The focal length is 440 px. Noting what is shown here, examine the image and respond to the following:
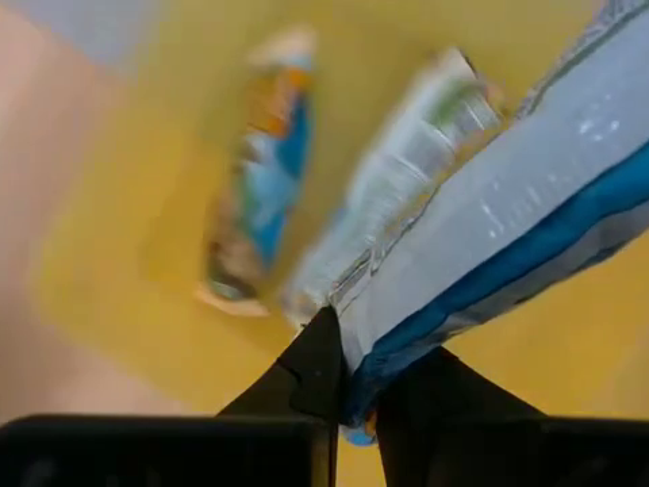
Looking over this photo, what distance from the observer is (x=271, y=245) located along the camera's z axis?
0.683 feet

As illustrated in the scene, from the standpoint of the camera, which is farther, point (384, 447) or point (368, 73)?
point (368, 73)

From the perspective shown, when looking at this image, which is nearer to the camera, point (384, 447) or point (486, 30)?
point (384, 447)

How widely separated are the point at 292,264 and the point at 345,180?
1.92 inches

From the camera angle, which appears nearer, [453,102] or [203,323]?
[453,102]

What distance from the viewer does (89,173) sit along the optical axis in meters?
0.22

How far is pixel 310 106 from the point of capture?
21.2 centimetres

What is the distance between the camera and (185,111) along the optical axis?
0.22 meters

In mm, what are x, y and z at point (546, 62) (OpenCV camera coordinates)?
(105, -85, 215)

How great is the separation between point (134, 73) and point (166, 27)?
29 mm

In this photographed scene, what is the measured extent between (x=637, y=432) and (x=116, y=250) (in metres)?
0.23

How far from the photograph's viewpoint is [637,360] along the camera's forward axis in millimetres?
224

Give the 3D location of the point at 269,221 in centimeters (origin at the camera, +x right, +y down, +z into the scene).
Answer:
(-2.6, -1.0, 20.1)

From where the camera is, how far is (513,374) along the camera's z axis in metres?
0.23

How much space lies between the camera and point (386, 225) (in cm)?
19.1

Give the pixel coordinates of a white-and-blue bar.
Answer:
(533, 203)

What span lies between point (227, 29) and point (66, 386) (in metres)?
0.21

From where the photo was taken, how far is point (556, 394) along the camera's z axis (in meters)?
0.23
